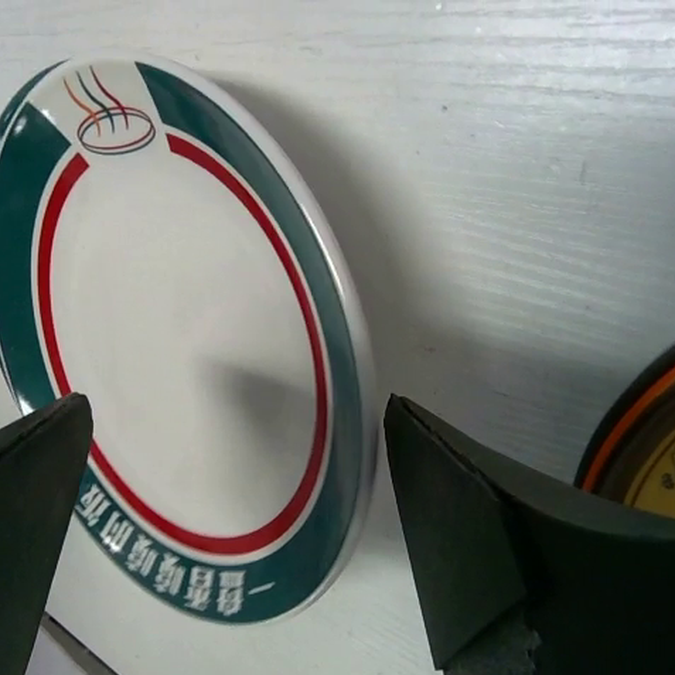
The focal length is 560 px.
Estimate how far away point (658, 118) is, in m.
0.118
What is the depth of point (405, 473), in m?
0.132
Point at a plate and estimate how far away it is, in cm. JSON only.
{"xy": [164, 279], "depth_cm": 21.2}
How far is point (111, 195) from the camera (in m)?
0.213
